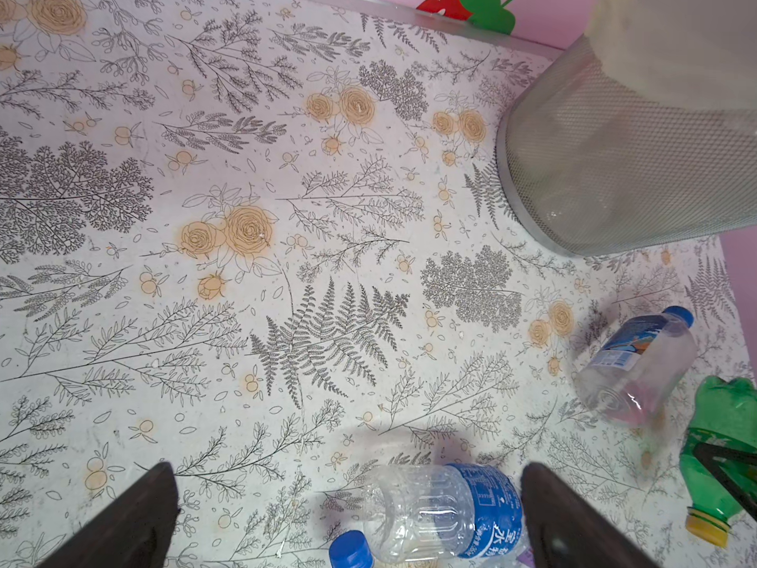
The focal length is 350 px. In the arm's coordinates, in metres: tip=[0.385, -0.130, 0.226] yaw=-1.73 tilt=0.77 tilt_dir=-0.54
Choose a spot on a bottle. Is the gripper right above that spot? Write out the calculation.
Bottle: at (625, 385)
Going straight down, the gripper lands at: (266, 402)
Gap right in the image ~ 0.364 m
Gap up in the image ~ 0.007 m
Image right, in the arm's axes = (cos(yaw), sin(yaw)) = (cos(-1.73), sin(-1.73)) = (-0.159, -0.987)
Image up, in the arm's axes = (-sin(yaw), cos(yaw)) = (0.987, -0.159)
Move = gap right * image right + gap up * image up = 0.364 * (-0.159, -0.987) + 0.007 * (0.987, -0.159) = (-0.051, -0.360) m
Target = tip + move = (0.385, -0.130) + (-0.051, -0.360) = (0.334, -0.490) m
Distance to move = sqrt((-0.051)**2 + (-0.360)**2) = 0.364 m
Lined up (within 0.02 m)? 0.364 >= 0.02, so no
